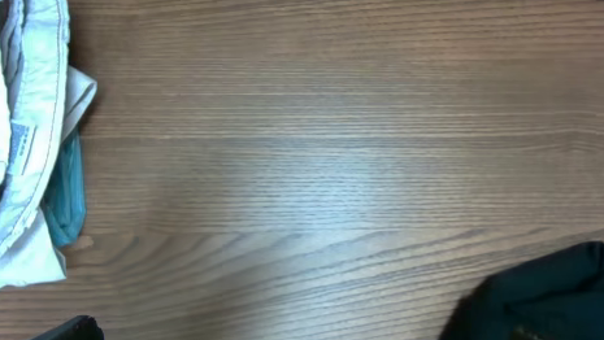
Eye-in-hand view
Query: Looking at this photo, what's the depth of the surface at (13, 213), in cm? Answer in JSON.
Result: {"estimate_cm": 27.8}
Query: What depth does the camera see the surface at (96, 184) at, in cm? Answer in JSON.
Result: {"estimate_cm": 38.3}
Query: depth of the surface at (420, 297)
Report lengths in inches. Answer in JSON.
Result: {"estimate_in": 15.9}
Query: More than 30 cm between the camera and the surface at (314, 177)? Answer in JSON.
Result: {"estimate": true}
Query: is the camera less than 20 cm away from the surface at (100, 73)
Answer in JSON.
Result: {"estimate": false}
